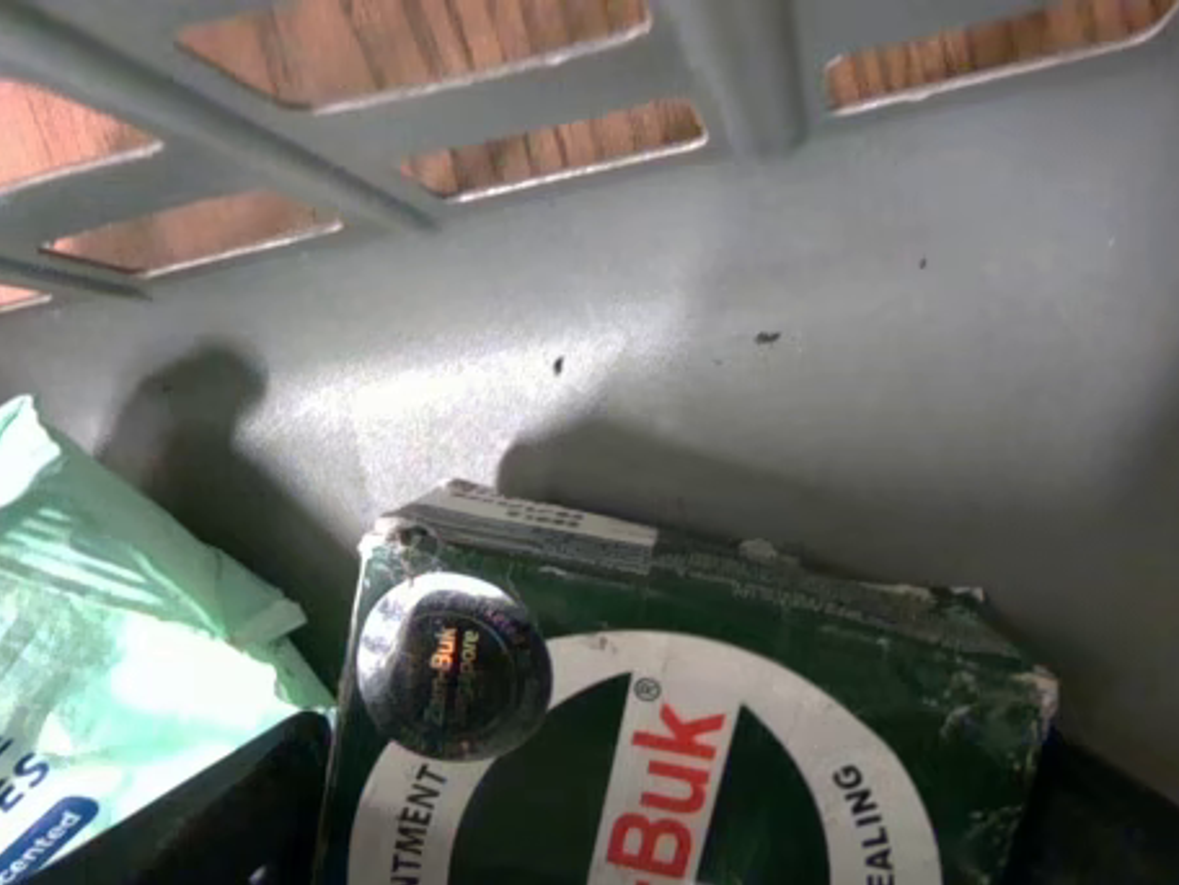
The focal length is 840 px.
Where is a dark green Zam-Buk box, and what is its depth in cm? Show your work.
Location: (766, 777)
Edges: (339, 700), (1030, 778)
Size in the image = √((1030 − 339)² + (778 − 700)²) = 695 px
Real size ≈ 6.1 cm
Distance from the camera = focal length × real size ÷ size in the image = 840 × 6.1 ÷ 695 = 7.4 cm
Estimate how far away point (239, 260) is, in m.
0.100
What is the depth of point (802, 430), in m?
0.095
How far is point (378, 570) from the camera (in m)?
0.073
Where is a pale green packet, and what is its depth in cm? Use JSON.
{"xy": [60, 658], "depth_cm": 9.1}
